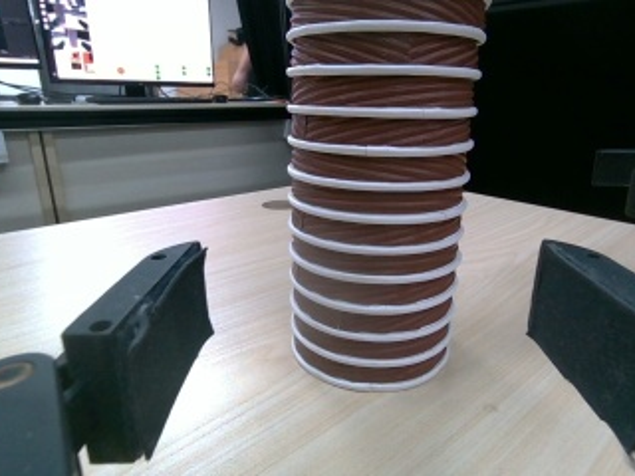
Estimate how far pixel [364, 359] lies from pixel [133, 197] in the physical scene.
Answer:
approx. 1452 mm
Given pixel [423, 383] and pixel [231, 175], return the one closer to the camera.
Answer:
pixel [423, 383]
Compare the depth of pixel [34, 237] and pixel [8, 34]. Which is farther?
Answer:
pixel [8, 34]
